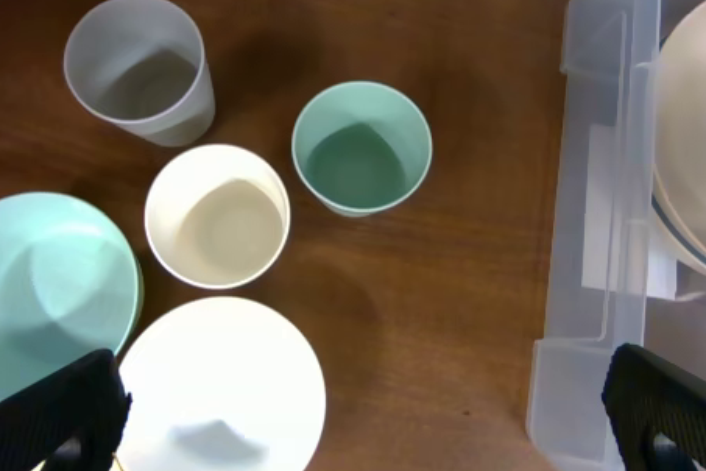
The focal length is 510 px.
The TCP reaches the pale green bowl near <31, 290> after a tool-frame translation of 22.2 cm left, 12.8 cm down and 19.7 cm forward.
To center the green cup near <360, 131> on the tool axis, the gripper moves 0.7 cm left and 4.2 cm down.
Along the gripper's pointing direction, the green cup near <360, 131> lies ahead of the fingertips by 26.5 cm.
